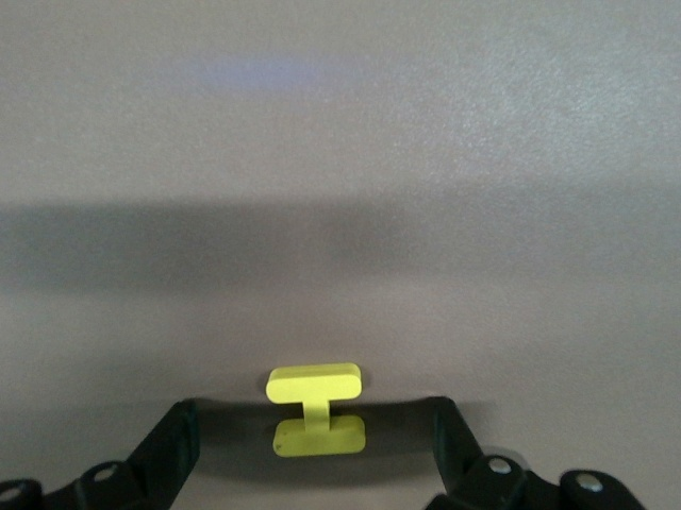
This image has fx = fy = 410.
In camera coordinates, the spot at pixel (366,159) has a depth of 12.9 centimeters.
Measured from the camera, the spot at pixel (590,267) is 13.4 centimeters away.
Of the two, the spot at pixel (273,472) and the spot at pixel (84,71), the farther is the spot at pixel (273,472).
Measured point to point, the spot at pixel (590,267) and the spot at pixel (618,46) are 6.8 centimeters apart.
